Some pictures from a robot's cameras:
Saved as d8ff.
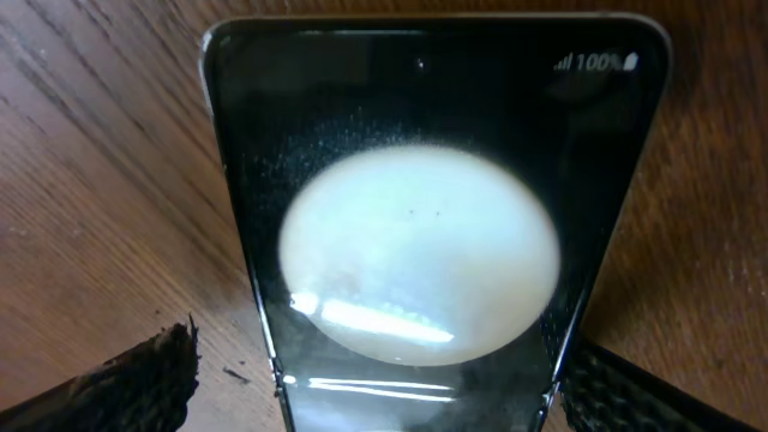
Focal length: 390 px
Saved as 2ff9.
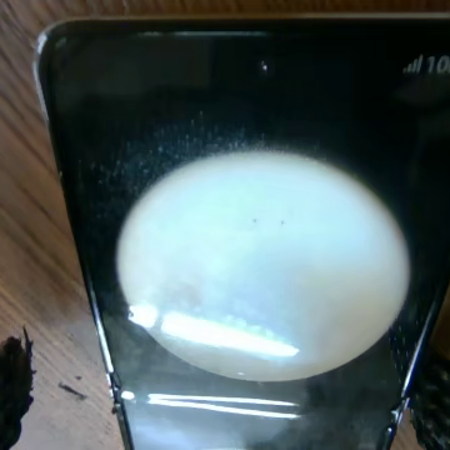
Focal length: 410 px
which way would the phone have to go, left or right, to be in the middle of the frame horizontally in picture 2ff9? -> left
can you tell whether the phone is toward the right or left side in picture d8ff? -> right
